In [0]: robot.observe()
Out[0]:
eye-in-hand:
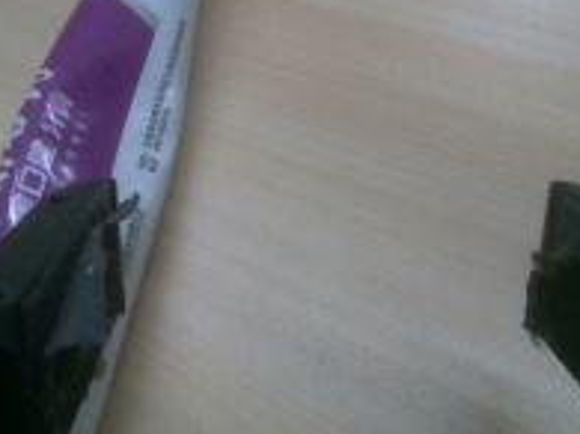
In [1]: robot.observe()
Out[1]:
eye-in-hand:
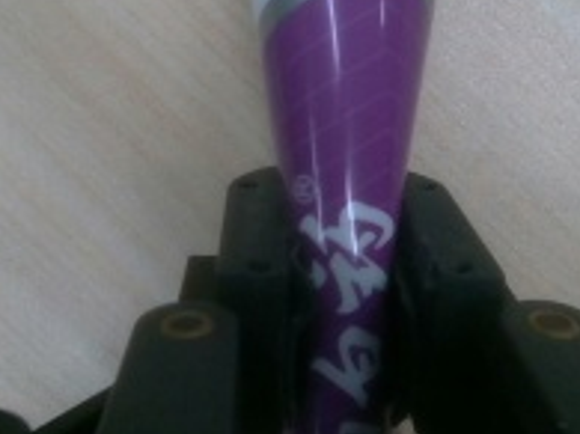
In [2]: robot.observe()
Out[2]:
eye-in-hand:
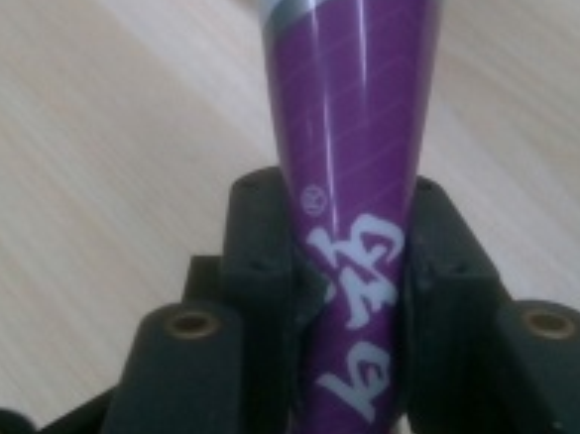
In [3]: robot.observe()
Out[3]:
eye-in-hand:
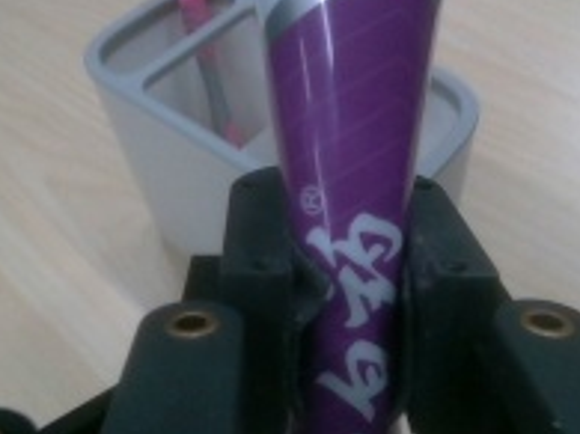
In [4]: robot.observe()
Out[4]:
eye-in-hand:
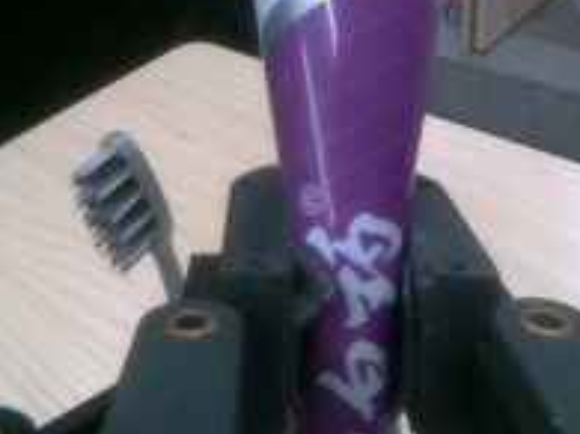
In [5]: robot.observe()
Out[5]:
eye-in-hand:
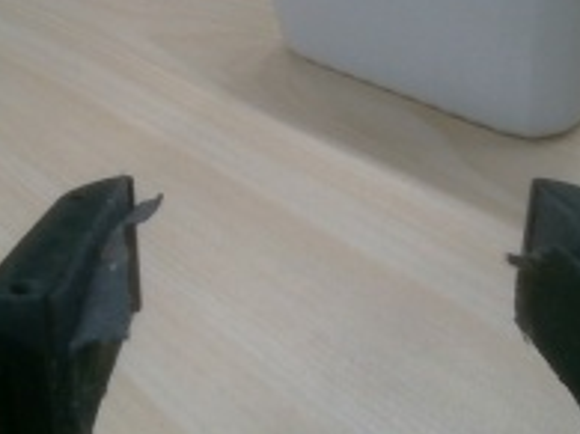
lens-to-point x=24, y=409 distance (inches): 2.7
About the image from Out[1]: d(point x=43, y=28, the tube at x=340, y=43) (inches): 2.5
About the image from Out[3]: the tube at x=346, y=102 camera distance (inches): 3.0
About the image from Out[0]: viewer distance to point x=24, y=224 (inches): 3.3
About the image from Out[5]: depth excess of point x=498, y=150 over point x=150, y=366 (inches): 1.3
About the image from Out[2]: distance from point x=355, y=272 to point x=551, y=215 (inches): 5.7
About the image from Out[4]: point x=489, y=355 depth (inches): 2.8
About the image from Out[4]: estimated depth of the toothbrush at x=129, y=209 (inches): 5.7
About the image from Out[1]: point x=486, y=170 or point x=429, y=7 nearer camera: point x=429, y=7
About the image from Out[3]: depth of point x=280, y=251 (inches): 3.0
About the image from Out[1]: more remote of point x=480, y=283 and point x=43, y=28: point x=43, y=28
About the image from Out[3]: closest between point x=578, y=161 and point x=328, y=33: point x=328, y=33
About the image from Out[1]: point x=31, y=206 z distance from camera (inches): 4.6
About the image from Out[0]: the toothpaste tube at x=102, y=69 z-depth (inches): 6.0
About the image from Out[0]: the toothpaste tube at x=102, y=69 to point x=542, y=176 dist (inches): 4.3
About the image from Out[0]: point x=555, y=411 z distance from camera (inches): 5.1
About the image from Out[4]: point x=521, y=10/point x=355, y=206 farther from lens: point x=521, y=10
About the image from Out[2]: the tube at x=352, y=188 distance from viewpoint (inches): 3.0
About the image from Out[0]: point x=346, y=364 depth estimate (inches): 5.4
